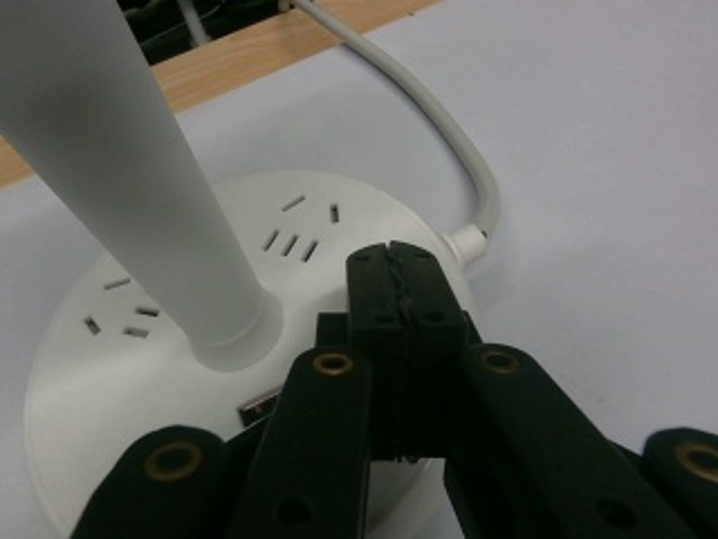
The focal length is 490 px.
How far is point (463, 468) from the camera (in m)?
0.07
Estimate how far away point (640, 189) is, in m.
0.17
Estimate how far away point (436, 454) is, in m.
0.08
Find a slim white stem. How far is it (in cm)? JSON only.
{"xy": [106, 169], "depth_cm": 7.1}
